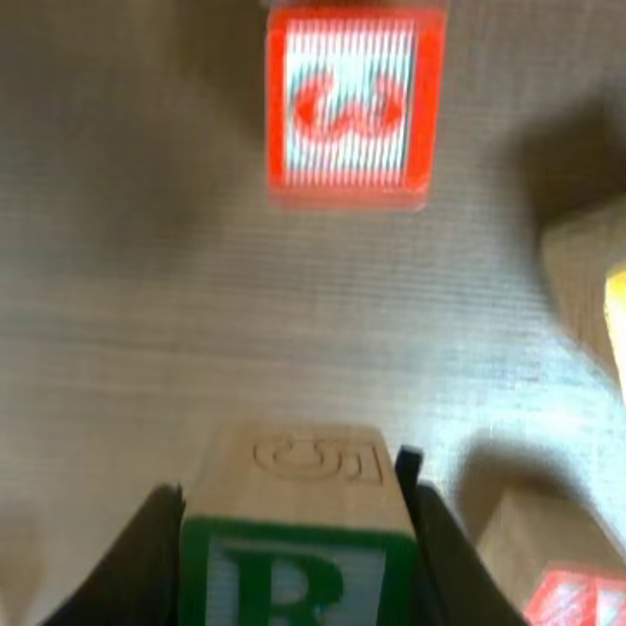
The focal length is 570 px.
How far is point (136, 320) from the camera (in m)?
0.150
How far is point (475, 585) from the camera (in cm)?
6.2
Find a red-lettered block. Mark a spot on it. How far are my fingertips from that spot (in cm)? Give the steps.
Where the fingertips would meet: pixel (263, 518), depth: about 9.5 cm
Red-lettered block: pixel (352, 58), depth: about 9.5 cm
Ahead = object depth - fingertip depth = 9.5 - 9.5 = 0.0 cm
Right of the fingertips: about 1.5 cm
Down from the fingertips: about -7.8 cm
Total distance = sqrt(ahead^2 + right^2 + down^2) = sqrt(0.0^2 + 1.5^2 + (-7.8)^2) = 7.9 cm
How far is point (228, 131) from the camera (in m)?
0.130
